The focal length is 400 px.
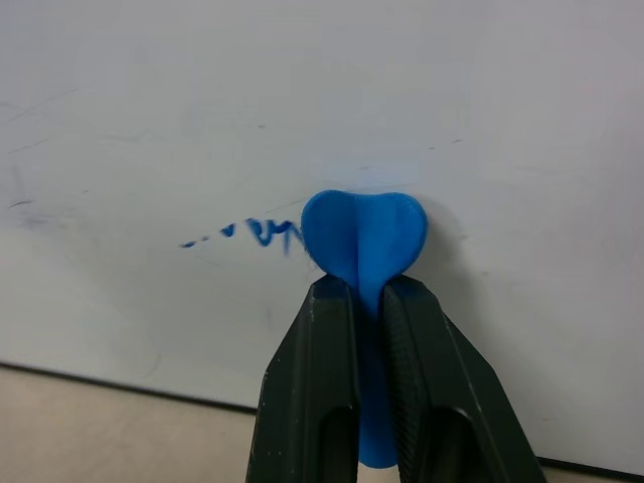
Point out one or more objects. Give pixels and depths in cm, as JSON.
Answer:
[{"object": "blue eraser", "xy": [364, 235], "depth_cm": 9.2}, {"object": "drawings", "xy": [264, 239], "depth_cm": 11.2}]

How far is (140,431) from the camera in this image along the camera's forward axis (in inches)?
6.13

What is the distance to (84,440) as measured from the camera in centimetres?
15.5

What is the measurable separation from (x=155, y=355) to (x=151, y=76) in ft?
0.322

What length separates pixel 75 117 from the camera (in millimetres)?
104

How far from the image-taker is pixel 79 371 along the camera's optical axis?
0.525 ft

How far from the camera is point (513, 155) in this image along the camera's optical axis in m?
0.088

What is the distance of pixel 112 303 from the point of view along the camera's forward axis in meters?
0.136

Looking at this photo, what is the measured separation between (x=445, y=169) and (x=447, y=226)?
0.049 feet

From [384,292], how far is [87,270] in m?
0.100

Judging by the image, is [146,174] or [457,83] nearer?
[457,83]

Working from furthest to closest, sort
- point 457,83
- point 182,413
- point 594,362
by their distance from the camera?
point 182,413
point 594,362
point 457,83

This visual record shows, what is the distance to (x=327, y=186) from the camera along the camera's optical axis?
0.101m

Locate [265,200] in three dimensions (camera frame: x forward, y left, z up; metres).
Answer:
(0.106, 0.014, 0.011)

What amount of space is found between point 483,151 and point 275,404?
0.228ft

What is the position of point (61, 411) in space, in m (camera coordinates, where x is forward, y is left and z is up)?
(0.160, 0.104, -0.069)

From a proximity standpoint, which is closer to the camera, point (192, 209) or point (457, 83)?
point (457, 83)

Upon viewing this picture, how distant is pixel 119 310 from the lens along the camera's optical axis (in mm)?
137
